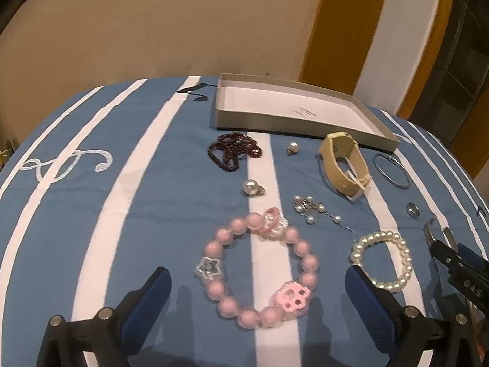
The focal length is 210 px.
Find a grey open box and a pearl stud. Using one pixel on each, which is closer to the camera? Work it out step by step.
Grey open box: at (294, 125), depth ≈ 25.1 cm
Pearl stud: at (252, 186), depth ≈ 18.2 cm
Compare the depths: 18.2 < 25.1
Closer: pearl stud
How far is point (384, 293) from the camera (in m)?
0.078
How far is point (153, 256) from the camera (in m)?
0.134
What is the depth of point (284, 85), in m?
0.372
